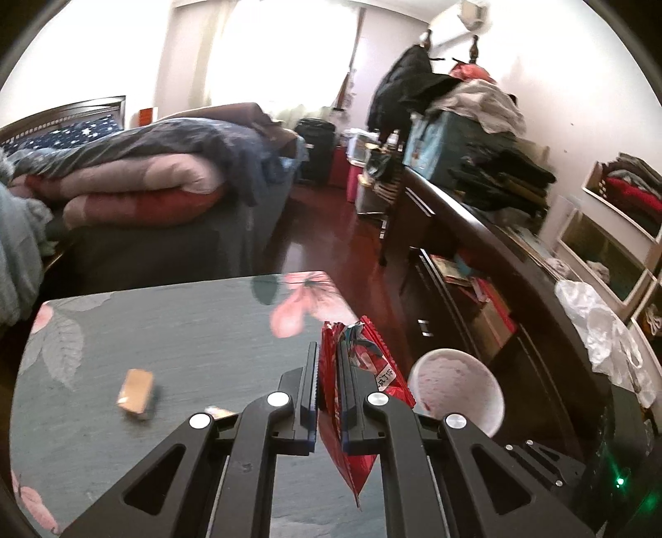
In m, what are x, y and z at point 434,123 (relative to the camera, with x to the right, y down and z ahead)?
(0.472, -0.702, 0.874)

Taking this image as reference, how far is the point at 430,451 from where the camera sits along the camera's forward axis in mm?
61

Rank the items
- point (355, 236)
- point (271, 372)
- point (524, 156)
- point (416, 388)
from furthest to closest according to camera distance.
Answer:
point (355, 236)
point (524, 156)
point (416, 388)
point (271, 372)

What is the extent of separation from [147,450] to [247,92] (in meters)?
3.245

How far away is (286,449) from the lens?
66 millimetres

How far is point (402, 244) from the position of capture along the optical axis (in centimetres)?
124.2

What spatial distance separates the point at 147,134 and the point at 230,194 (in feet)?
0.938

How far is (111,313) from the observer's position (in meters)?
0.285

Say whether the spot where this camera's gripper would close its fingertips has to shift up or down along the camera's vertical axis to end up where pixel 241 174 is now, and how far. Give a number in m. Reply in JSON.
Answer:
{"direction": "up", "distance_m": 0.277}

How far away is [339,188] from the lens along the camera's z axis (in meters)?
2.773

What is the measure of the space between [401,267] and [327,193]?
170.0cm

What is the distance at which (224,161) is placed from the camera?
0.470m

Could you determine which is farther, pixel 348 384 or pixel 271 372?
pixel 271 372

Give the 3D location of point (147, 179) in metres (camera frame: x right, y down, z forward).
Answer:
(-0.403, -0.235, 0.430)

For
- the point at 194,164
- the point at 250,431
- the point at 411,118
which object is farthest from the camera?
the point at 411,118

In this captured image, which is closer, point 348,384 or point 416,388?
point 348,384

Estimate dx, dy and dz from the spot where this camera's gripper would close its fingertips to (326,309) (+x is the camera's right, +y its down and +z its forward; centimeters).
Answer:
(0.0, 0.5, 26.9)

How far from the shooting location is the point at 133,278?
1.819ft

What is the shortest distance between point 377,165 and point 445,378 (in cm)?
158.0

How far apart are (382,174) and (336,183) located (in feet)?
3.906

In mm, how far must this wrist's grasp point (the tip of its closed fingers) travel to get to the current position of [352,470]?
64

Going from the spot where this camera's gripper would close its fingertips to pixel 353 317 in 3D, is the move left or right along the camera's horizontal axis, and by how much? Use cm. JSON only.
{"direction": "right", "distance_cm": 4.3}

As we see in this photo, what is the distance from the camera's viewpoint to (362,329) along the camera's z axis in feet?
0.515

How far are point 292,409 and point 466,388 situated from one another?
0.571 m

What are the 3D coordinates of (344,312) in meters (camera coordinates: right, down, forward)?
(0.028, 0.045, 0.402)

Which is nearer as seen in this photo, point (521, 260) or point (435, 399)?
point (521, 260)

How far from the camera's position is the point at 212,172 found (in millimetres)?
464
